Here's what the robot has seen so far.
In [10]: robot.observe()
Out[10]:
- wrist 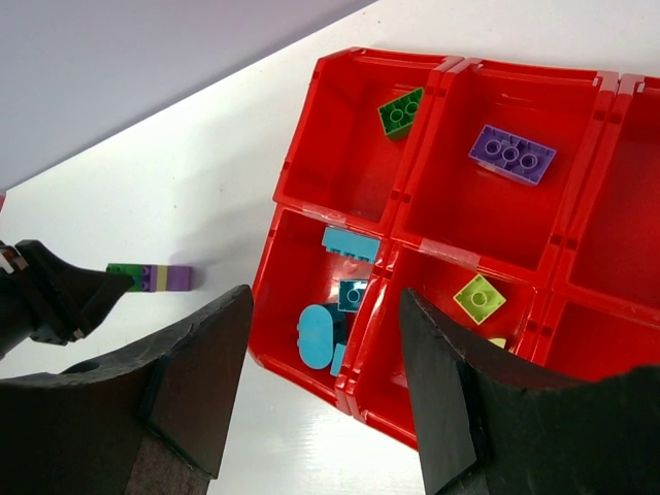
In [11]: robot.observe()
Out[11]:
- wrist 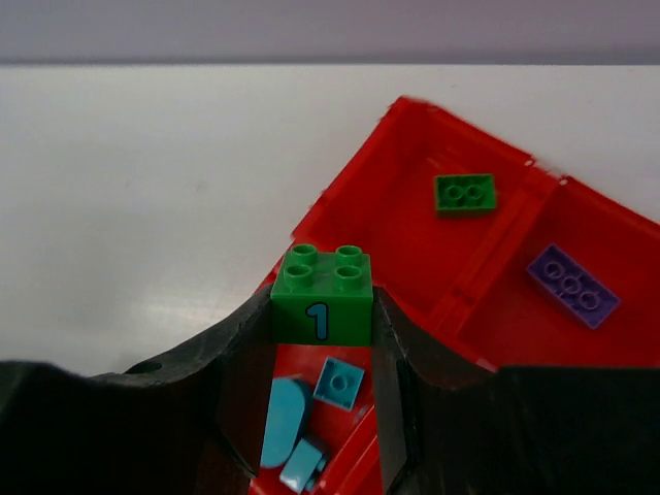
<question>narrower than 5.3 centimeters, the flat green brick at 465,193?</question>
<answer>Yes.</answer>
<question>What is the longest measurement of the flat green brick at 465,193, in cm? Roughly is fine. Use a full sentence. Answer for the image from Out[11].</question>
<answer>The length of the flat green brick at 465,193 is about 5 centimeters.</answer>
